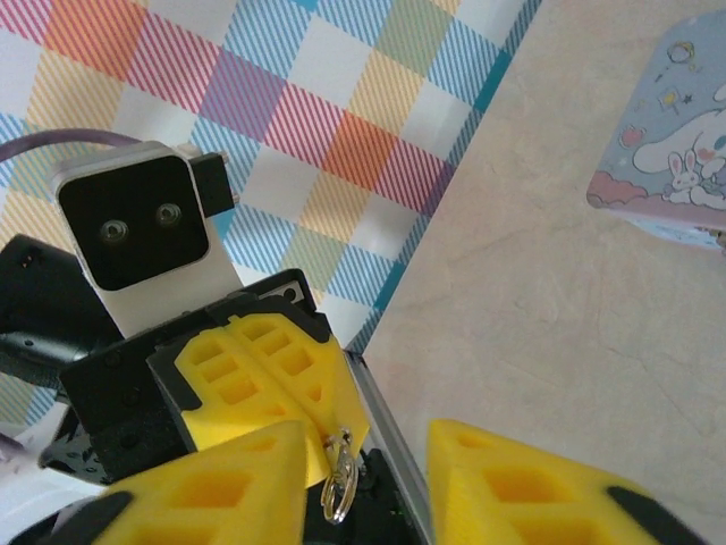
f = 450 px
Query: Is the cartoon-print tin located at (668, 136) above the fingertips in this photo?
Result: Yes.
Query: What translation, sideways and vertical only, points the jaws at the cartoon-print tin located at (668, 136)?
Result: Right 7.3 inches and up 1.1 inches.
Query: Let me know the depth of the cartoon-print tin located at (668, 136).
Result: 10.5 inches.
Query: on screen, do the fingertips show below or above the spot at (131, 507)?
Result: Above.
